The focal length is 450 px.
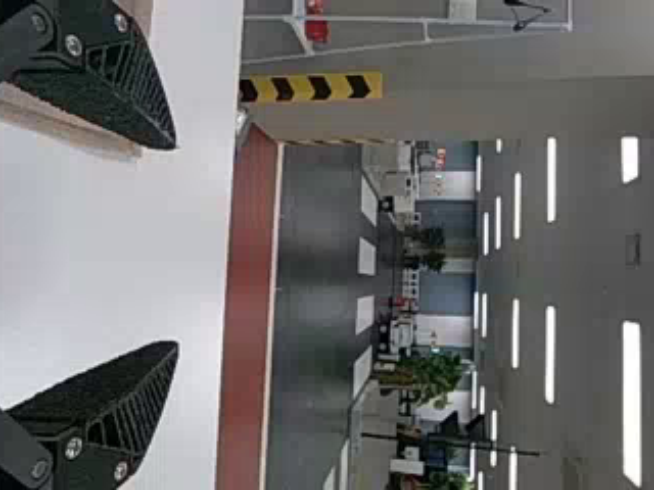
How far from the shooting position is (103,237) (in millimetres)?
361

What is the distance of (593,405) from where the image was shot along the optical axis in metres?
4.28

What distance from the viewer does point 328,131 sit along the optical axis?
106.45 inches

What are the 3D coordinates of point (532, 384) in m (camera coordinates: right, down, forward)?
(3.245, 2.208, 6.840)

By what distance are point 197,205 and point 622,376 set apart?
14.199 feet

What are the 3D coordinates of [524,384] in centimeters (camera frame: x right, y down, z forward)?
(336.1, 238.2, 738.6)

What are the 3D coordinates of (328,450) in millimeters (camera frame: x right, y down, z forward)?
(17, 2290, 4944)

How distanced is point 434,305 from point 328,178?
788.0 cm

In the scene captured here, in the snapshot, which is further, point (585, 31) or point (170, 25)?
point (585, 31)

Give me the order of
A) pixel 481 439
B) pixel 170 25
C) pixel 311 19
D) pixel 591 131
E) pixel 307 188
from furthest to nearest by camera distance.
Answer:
pixel 481 439 → pixel 307 188 → pixel 591 131 → pixel 311 19 → pixel 170 25

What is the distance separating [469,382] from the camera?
11159 mm

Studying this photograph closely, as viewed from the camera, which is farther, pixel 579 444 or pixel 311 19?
pixel 579 444

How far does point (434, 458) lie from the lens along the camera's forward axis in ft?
40.80

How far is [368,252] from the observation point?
25.023ft

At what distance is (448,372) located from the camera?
8.95 metres

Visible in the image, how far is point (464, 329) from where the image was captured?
1120.3 centimetres

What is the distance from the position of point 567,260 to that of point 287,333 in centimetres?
373.9

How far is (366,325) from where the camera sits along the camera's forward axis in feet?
25.12

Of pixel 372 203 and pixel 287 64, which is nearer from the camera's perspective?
pixel 287 64

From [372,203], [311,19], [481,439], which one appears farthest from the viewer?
[372,203]

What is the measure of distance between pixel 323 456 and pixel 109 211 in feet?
16.19

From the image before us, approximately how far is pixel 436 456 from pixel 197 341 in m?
13.73

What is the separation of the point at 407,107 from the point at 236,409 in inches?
78.38
